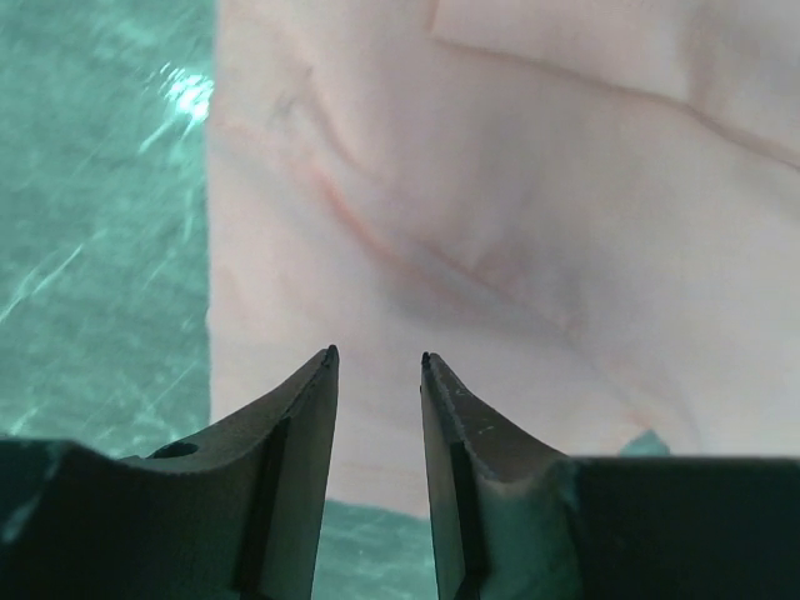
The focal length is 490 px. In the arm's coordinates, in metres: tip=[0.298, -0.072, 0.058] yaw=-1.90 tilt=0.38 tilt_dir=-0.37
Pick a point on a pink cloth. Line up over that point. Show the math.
Pink cloth: at (543, 193)
Spot straight below the gripper: (382, 289)
Gap right in the picture ≈ 0.056 m
Gap up in the picture ≈ 0.040 m
Picture right, in the arm's axes = (cos(yaw), sin(yaw)) = (cos(-1.90), sin(-1.90)) = (-0.323, -0.946)
Picture up, in the arm's axes = (-sin(yaw), cos(yaw)) = (0.946, -0.323)
Move = gap right × picture right + gap up × picture up = 0.056 × (-0.323, -0.946) + 0.040 × (0.946, -0.323) = (0.020, -0.066) m
New position = tip + move = (0.298, -0.072) + (0.020, -0.066) = (0.318, -0.138) m
Length of the move = √(0.020² + (-0.066)²) = 0.069 m
Lined up before moving (within 0.02 m)? 0.069 ≥ 0.02, so no
